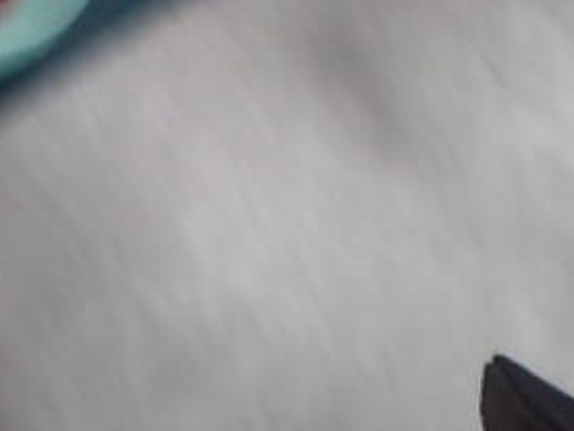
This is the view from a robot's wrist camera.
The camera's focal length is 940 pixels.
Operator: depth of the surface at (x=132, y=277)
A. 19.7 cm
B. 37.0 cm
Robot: B
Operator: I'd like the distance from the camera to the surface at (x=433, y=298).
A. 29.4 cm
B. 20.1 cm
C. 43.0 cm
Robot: C
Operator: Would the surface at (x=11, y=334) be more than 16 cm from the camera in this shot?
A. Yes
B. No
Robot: A
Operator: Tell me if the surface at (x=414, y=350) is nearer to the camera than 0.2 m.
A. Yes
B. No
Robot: B
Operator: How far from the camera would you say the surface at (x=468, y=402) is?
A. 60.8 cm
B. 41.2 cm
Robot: B
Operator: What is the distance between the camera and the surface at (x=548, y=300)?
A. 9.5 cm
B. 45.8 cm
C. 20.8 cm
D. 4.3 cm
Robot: B
